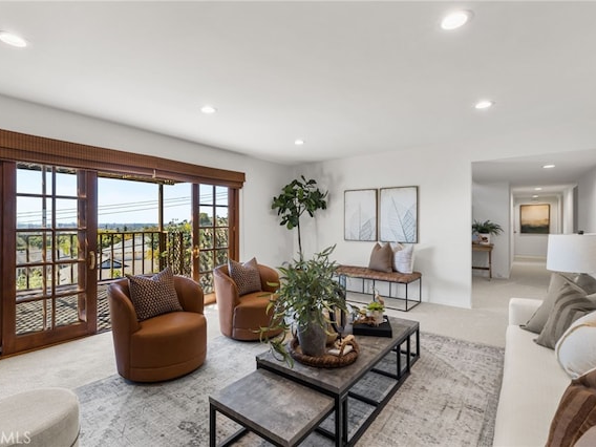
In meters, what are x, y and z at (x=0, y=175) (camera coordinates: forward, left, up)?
(2.76, 2.81, 0.45)

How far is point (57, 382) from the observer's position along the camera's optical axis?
2.37 metres

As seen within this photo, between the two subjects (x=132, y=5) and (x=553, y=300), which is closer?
(x=132, y=5)

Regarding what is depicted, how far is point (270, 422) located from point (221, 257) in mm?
3839

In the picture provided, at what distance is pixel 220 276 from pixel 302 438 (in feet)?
7.40

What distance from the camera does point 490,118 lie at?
361cm

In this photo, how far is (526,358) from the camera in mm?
1903

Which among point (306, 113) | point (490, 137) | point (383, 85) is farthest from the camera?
point (490, 137)

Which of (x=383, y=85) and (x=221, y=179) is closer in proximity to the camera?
(x=383, y=85)

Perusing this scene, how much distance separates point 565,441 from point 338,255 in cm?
498

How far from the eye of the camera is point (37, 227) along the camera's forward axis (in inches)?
119

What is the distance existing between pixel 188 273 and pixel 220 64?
3.36m

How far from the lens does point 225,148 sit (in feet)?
16.0

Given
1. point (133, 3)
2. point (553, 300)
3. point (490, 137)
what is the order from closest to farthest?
1. point (133, 3)
2. point (553, 300)
3. point (490, 137)

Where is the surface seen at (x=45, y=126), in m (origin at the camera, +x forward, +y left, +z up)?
(3.03, 2.60, 1.00)

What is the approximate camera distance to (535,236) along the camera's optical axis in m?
11.0

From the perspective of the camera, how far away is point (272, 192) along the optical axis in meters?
5.99

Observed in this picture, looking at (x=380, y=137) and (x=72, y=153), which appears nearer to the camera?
(x=72, y=153)

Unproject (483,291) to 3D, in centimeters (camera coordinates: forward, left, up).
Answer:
(568, -336, -123)

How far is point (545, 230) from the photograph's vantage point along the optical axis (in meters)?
10.9

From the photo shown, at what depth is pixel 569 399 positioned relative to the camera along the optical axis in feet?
3.24

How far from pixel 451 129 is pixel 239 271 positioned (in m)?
3.27

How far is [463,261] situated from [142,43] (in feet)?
15.5
